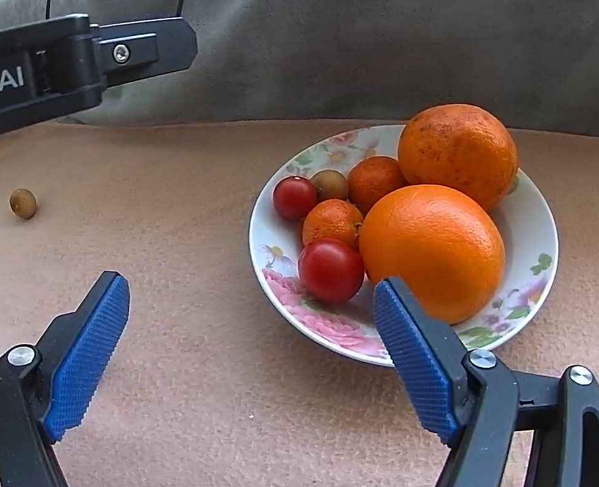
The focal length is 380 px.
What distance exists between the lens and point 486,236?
155 millimetres

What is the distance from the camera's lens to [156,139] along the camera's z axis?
0.340m

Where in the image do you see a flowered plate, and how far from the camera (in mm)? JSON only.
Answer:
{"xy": [533, 234], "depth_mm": 193}

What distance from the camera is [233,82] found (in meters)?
0.280

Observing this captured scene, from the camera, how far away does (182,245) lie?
0.253 m

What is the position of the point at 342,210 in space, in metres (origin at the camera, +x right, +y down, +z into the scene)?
(0.024, -0.018, 0.209)

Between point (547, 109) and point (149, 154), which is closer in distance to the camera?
point (547, 109)

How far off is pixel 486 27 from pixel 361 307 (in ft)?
0.670

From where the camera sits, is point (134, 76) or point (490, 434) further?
point (134, 76)

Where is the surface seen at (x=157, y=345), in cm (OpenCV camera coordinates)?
(-7.9, 6.1, 20.4)

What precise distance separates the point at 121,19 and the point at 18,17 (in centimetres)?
17.4

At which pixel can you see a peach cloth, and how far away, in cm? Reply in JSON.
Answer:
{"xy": [221, 408], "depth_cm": 17.7}

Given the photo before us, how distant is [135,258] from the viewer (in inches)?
9.84

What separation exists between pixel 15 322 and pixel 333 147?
263mm

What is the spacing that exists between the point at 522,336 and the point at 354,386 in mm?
94

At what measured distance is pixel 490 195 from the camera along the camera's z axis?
18.7 cm

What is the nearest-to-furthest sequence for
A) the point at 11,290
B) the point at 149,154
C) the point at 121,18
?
the point at 11,290 → the point at 121,18 → the point at 149,154

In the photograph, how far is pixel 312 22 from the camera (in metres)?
0.231

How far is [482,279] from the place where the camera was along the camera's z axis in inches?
5.99
